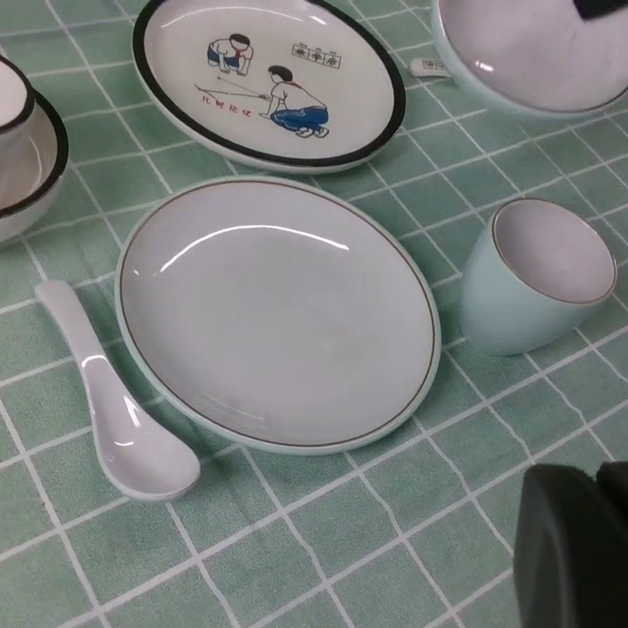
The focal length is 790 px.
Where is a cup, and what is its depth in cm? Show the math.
Position in the image: (540, 267)
Opposite edges: (467, 339), (584, 221)
Apparent size = √((584 - 467)² + (339 - 221)²) = 166 px
True size ≈ 9.2 cm
Depth = focal length · true size / apparent size = 790 · 9.2 / 166 = 43.8 cm
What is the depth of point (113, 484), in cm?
34.2
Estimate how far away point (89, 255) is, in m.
0.436
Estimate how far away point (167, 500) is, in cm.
36.8
